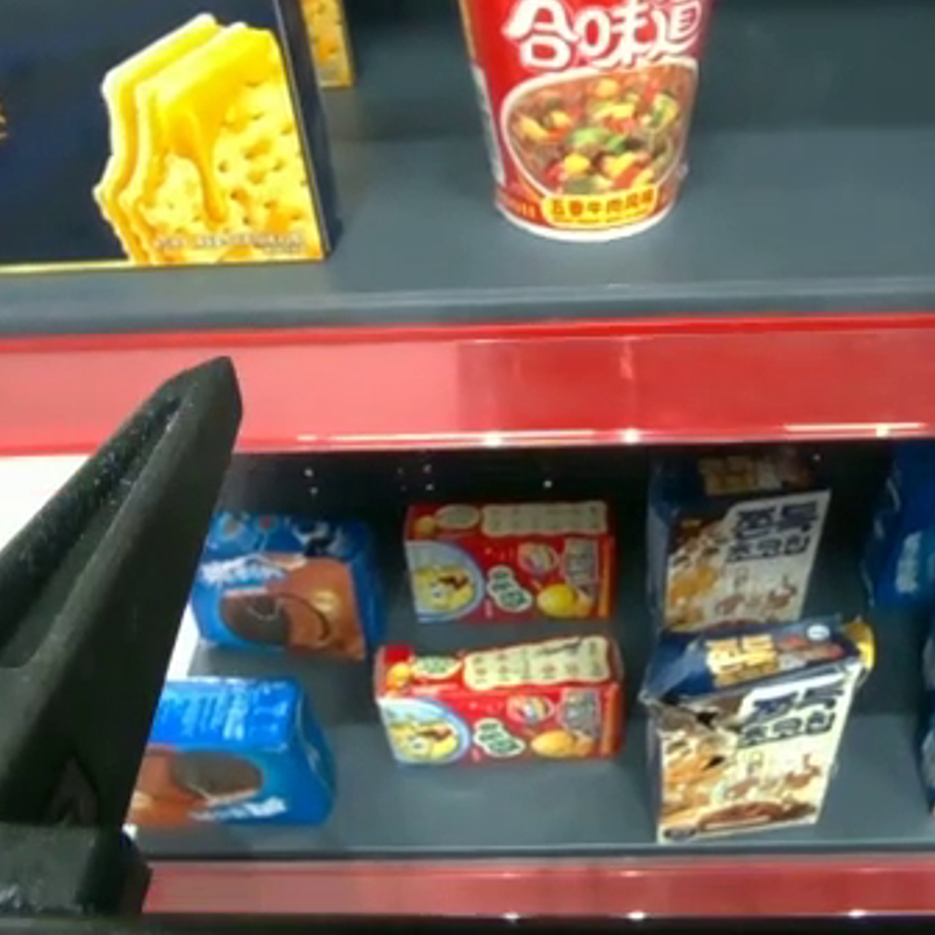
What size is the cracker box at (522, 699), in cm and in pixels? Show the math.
Physical size ≈ 14.8 cm
Edges: (380, 708), (619, 694)
Apparent size = √((619 − 380)² + (708 − 694)²) = 239 px
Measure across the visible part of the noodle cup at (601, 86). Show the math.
Physical size ≈ 7.1 cm
Edges: (477, 86), (694, 86)
Apparent size = 694 − 477 = 217 px
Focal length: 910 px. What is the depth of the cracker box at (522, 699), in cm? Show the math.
Distance from the camera = focal length × physical size / apparent size = 910 × 14.8 / 239 = 56.4 cm
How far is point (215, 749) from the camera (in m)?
0.527
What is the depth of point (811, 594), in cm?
68.2
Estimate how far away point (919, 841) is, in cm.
55.6
